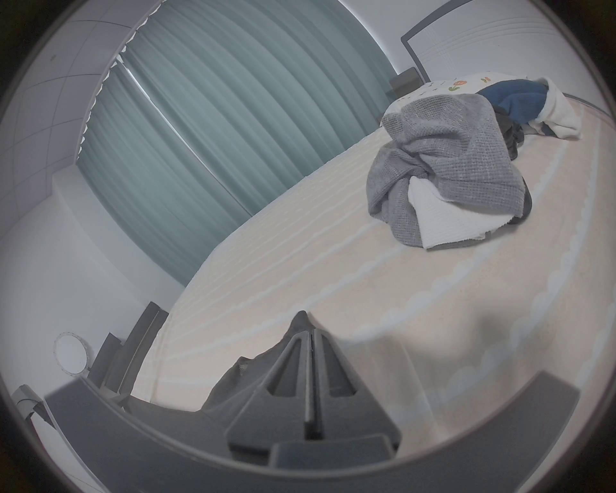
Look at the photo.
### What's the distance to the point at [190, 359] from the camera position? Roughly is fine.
roughly 30 centimeters

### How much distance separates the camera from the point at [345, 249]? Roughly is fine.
roughly 26 centimeters

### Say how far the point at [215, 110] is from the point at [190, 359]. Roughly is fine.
roughly 166 centimeters

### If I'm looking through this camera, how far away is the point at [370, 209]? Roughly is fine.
roughly 26 centimeters

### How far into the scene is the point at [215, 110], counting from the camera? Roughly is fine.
roughly 104 centimeters

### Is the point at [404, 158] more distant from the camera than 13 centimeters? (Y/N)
Y

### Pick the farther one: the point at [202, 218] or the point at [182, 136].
the point at [202, 218]

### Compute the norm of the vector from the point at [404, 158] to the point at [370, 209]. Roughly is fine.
roughly 9 centimeters

